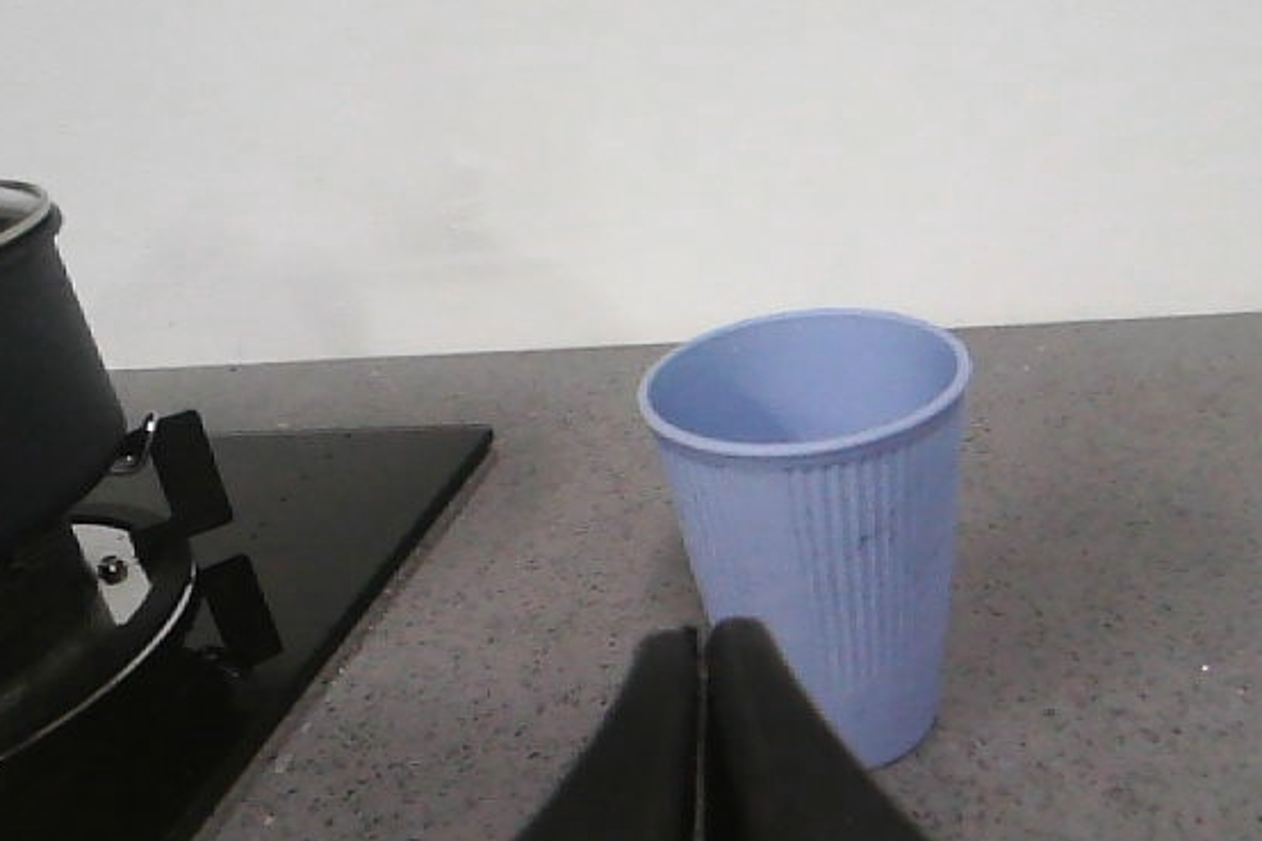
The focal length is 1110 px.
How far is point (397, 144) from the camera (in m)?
0.573
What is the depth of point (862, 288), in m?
0.568
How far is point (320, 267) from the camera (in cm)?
60.9
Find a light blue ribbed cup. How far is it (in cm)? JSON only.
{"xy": [862, 495], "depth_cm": 24.6}
